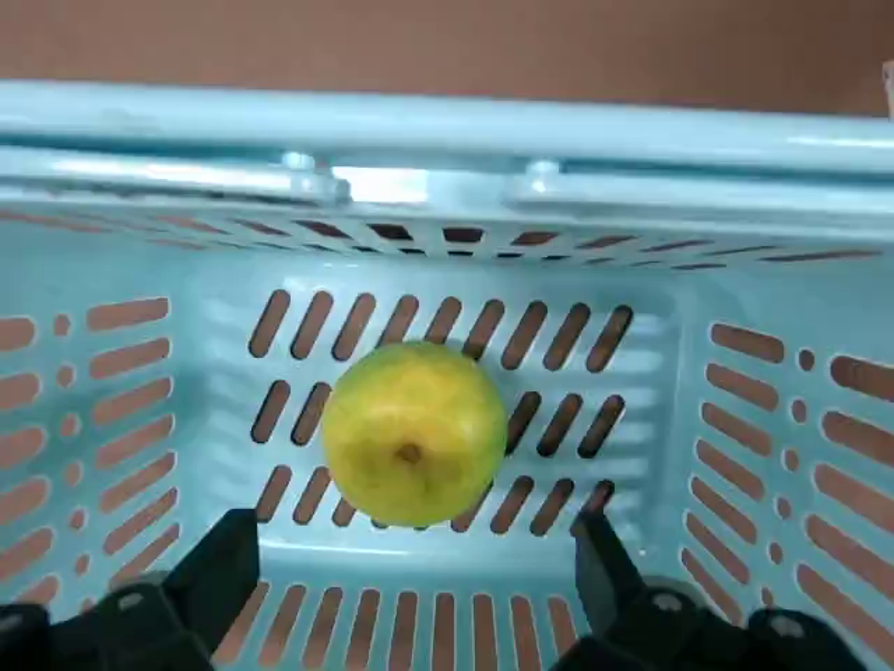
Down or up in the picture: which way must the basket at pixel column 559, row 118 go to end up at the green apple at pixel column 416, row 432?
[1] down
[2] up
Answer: 1
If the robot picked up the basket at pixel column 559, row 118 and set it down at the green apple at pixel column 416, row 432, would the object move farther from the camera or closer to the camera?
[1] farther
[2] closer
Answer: 1
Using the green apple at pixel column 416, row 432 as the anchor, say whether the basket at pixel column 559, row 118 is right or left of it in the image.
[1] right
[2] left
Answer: 1
